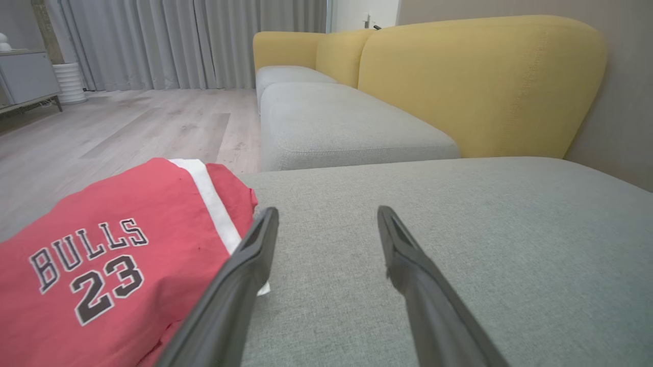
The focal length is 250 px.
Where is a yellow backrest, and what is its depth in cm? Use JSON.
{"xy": [495, 77], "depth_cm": 66.1}
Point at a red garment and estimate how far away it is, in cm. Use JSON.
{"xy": [96, 298], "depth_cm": 13.4}
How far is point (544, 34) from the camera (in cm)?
56.8
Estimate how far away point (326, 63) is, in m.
2.169
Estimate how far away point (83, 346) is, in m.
0.119
